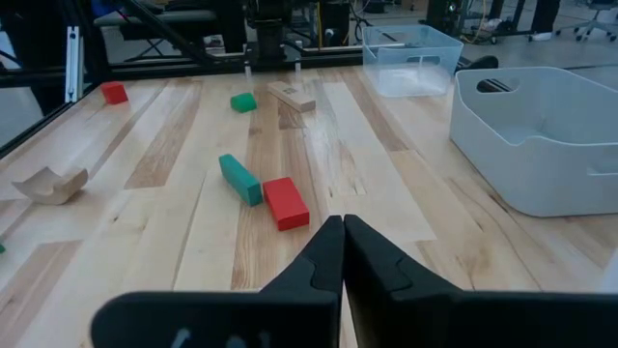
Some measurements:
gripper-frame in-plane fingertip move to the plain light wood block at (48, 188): Left by 11.3 inches / down by 2.7 inches.
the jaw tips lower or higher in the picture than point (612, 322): Higher.
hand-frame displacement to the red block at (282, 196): Left by 1.6 inches / down by 2.8 inches / forward by 7.2 inches.
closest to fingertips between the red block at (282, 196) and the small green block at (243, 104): The red block.
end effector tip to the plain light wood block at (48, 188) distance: 13.9 inches.
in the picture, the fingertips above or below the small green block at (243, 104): Below.
